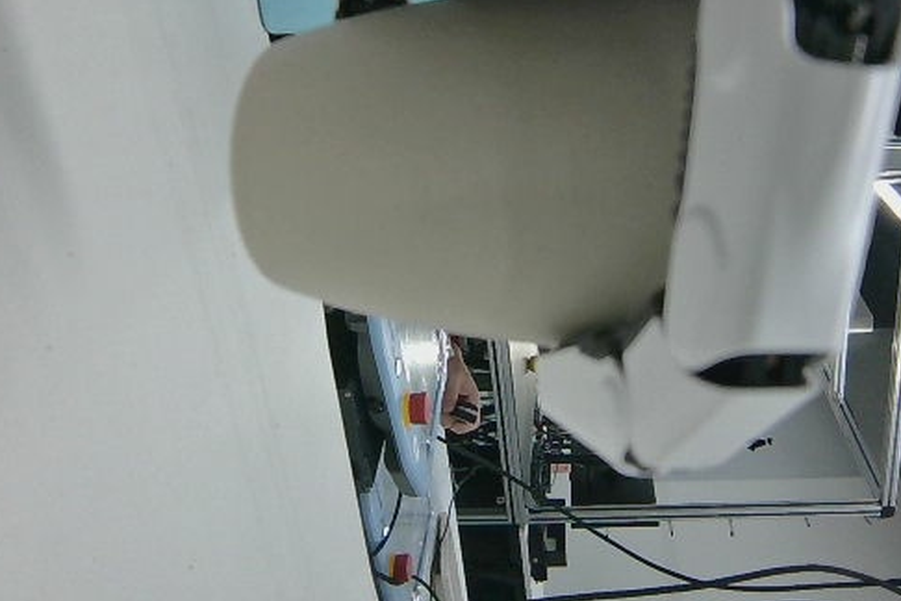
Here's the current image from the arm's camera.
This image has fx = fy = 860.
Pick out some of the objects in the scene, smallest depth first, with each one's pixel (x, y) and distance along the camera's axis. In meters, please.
red emergency stop button: [418, 410]; 0.771 m
red emergency stop button: [401, 564]; 0.927 m

